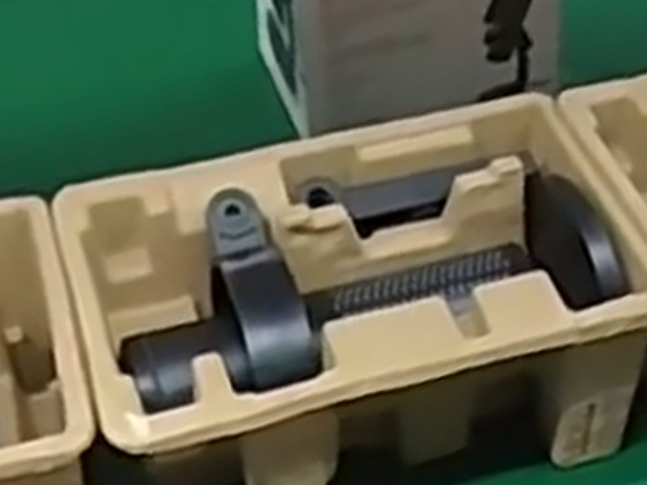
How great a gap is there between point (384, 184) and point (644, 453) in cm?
16.8

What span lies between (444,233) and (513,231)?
0.030m

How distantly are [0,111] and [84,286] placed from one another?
0.994ft

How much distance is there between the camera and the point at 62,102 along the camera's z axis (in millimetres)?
833

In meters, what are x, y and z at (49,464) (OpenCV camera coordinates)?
(-0.093, 0.077, 0.503)

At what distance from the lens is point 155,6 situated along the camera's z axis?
829 mm

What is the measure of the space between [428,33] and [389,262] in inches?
7.13

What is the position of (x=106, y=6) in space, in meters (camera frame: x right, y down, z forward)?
(-0.124, -0.137, 0.826)

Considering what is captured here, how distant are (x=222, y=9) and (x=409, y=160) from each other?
0.817 ft

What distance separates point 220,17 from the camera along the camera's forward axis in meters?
0.831

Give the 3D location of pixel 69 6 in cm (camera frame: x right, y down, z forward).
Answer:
(-14.4, -13.6, 82.4)

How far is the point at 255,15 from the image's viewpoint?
831 mm

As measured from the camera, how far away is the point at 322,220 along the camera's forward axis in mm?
589

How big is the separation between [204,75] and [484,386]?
30.7 centimetres

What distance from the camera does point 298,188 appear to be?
24.24 inches

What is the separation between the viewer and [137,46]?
32.72 inches

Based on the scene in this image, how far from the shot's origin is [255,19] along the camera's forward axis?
831 millimetres

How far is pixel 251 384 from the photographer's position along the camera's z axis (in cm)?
54.0
